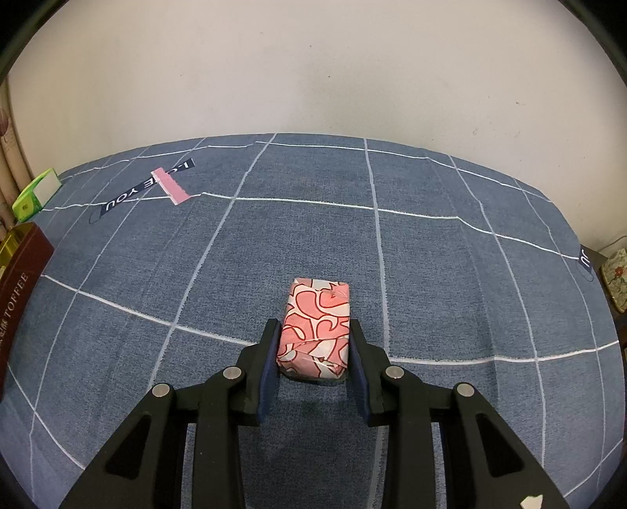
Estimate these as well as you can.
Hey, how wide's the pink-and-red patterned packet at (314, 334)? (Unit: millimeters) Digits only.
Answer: 30
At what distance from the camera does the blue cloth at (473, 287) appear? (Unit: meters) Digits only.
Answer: 0.147
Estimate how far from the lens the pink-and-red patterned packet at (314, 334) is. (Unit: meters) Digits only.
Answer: 0.104
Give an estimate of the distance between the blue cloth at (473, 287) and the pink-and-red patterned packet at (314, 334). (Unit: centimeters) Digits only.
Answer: 12.5
